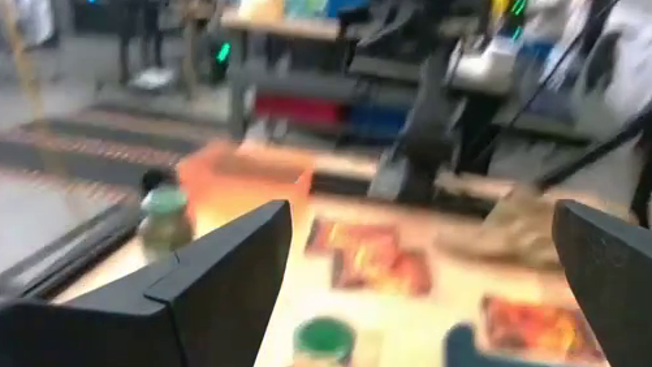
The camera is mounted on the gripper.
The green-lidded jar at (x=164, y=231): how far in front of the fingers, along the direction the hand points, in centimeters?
Approximately 29 centimeters
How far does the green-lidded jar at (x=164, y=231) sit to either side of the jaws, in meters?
Left: 0.24 meters
